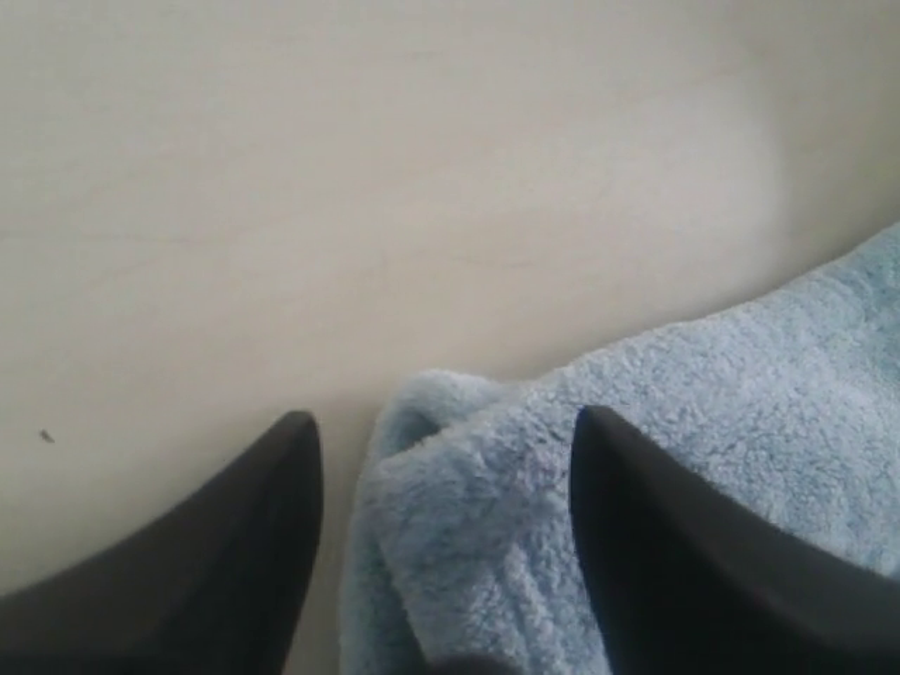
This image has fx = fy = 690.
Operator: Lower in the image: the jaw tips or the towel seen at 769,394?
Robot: the jaw tips
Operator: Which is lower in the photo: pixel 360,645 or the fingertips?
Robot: pixel 360,645
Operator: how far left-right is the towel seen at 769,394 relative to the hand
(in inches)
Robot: right 2.6 in
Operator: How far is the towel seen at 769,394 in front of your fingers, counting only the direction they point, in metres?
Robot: 0.033 m
